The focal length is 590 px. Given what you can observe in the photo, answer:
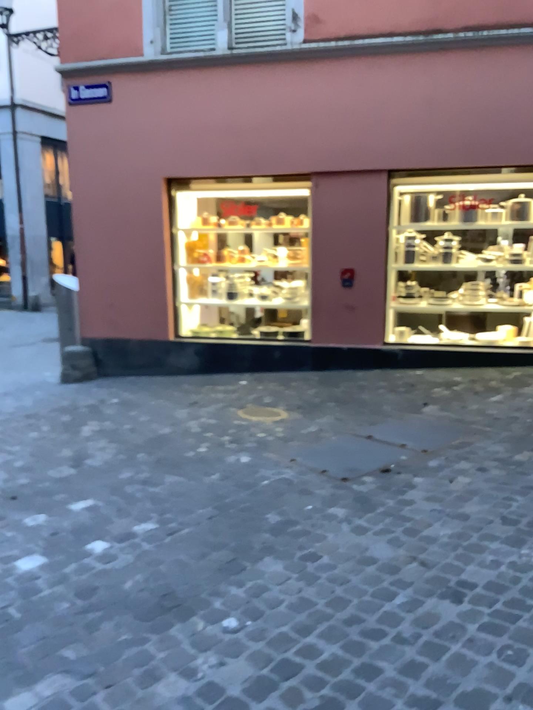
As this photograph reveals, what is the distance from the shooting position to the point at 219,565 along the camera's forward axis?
2.47 m

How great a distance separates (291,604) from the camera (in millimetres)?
2143

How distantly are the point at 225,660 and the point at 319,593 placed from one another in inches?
18.6

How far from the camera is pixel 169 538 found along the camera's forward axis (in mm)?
2775

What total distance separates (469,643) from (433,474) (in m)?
1.55

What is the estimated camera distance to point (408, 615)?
6.59 ft

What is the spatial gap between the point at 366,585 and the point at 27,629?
4.06 feet

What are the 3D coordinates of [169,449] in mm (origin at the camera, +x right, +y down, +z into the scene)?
(-674, 717, 4160)

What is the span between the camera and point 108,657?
6.34 ft

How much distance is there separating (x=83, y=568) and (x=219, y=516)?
718mm

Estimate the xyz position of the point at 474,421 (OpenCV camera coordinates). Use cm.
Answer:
(154, 55, 437)

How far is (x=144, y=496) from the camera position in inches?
131

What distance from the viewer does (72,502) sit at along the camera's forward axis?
3314 mm

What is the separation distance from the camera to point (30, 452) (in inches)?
169

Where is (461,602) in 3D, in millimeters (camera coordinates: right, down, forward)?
(681, 888, 2064)

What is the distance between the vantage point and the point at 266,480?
3.46 metres
